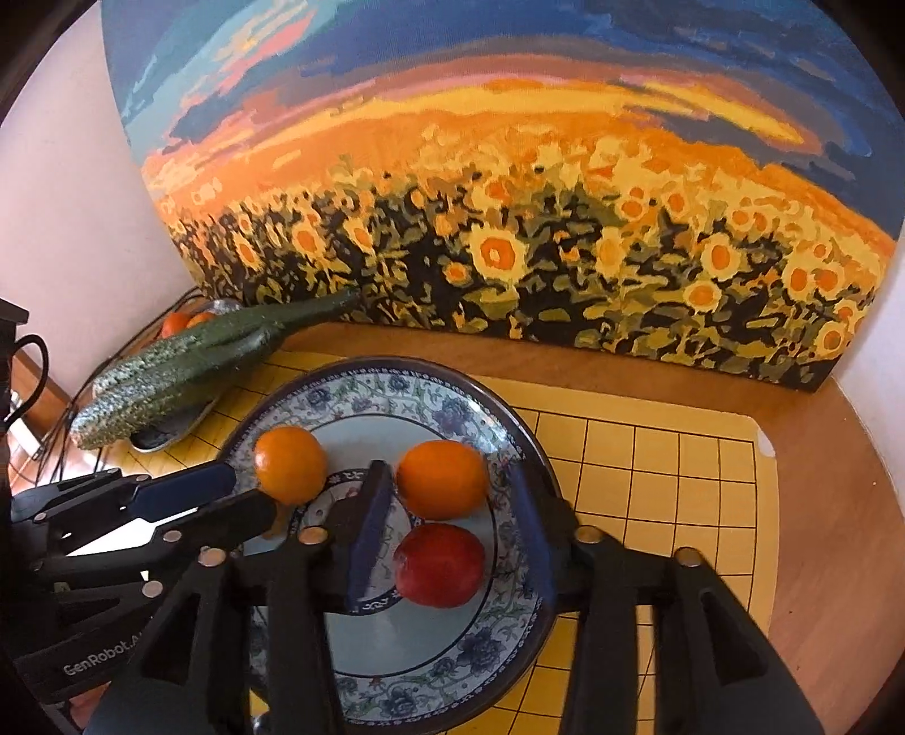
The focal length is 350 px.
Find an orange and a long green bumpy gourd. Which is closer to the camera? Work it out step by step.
Orange: at (441, 478), depth ≈ 11.1 cm
Long green bumpy gourd: at (233, 325), depth ≈ 17.4 cm
Comparison: 11.1 < 17.4
Closer to the camera: orange
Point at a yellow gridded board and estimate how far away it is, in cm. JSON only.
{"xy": [664, 475], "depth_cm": 13.1}
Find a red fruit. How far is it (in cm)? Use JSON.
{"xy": [438, 560], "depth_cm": 10.1}
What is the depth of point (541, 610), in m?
0.098
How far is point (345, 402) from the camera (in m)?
0.172
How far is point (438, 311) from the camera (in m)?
0.193
